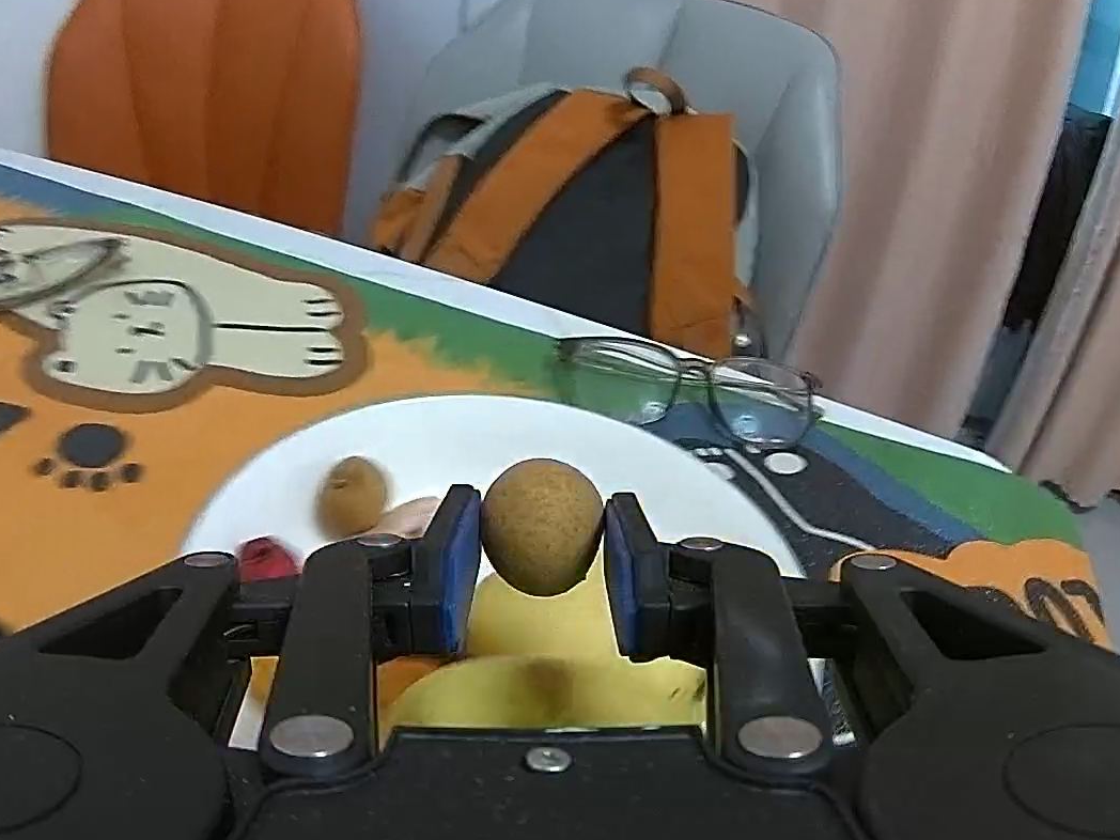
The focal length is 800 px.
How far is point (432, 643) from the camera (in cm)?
9.9
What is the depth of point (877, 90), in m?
1.244
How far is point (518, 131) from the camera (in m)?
0.706
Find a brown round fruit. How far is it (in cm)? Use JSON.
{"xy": [540, 525], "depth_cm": 13.9}
